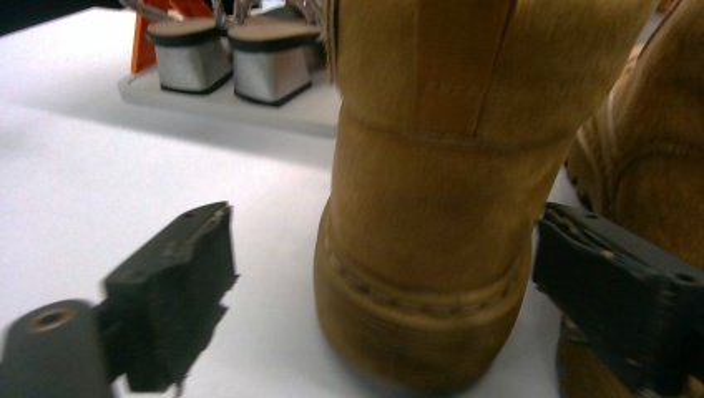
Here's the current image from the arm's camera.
Q1. between point [256, 332] and point [30, 186] which is further from camera
A1. Point [30, 186].

Q2. between point [425, 161] and point [236, 90] which is further from camera
A2. Point [236, 90].

Q3. between point [251, 314] and point [140, 359] which is further from camera
A3. Point [251, 314].

Q4. What's the 3D distance point [140, 359] to point [425, 161]? Roughly is fine.
A4. About 8 centimetres.

Q5. In three-dimensional space, how far apart are point [306, 345] and point [251, 314]? Roughly is fine.
A5. About 3 centimetres.

Q6. If I'm looking through this camera, how far away is point [306, 345]? Roughly is fine.
A6. About 16 centimetres.

